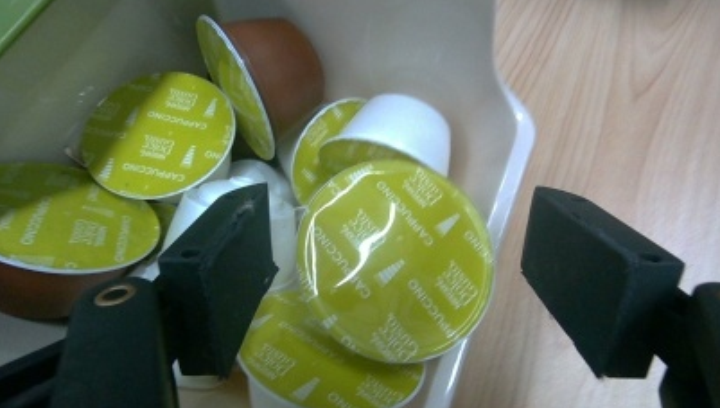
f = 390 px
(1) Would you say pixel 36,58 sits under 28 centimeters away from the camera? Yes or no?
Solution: Yes
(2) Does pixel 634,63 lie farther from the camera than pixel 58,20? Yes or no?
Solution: Yes
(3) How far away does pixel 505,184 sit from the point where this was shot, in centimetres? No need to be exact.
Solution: 12 centimeters
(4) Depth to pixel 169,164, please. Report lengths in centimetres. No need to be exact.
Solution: 14 centimeters
